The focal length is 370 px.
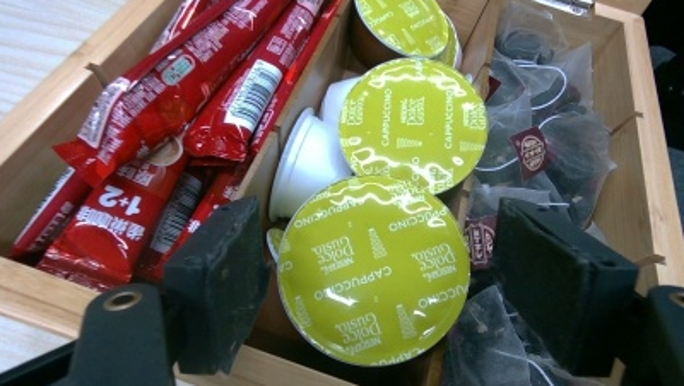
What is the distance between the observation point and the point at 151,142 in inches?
4.86

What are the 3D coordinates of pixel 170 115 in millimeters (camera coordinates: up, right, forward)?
(27, -60, 129)

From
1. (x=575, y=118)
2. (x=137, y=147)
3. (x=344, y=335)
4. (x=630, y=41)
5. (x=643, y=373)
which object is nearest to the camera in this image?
(x=643, y=373)

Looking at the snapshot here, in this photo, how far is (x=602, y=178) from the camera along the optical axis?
15.1 cm

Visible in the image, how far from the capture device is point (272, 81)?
0.479 feet

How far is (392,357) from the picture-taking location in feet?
0.31

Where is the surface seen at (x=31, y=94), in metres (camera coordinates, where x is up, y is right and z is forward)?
(0.033, -0.104, 0.124)

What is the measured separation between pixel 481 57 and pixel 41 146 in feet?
0.59

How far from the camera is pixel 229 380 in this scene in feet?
0.29

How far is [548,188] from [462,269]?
83 millimetres

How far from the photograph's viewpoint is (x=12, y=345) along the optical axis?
15.2 cm

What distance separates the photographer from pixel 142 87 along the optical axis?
0.398 ft

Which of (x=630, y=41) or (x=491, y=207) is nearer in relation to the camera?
(x=491, y=207)

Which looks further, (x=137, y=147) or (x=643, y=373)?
(x=137, y=147)

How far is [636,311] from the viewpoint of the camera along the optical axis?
64mm

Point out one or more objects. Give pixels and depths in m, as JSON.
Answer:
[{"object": "wooden box", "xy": [35, 280], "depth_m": 0.096}]

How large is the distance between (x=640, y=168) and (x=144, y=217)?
0.19 metres

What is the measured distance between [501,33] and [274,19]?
4.62 inches
